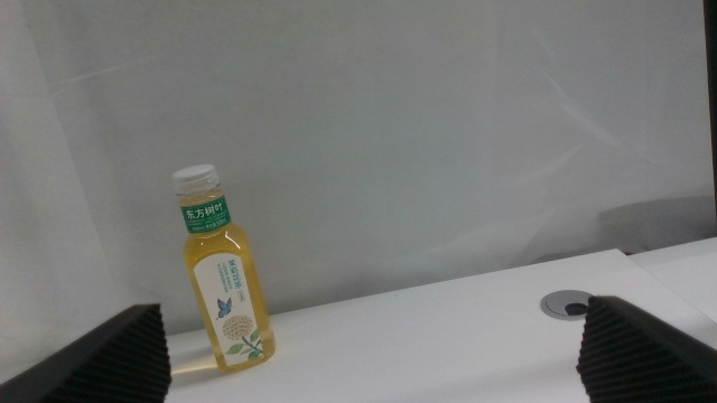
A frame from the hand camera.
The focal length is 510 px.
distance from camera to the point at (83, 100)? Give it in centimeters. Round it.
55 cm
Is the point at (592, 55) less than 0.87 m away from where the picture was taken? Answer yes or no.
yes
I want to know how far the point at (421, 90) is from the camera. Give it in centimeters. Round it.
58 cm
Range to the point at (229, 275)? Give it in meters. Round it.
0.50 m
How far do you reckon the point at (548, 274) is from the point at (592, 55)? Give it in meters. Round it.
0.26 m
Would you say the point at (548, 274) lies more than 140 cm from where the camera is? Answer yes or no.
no
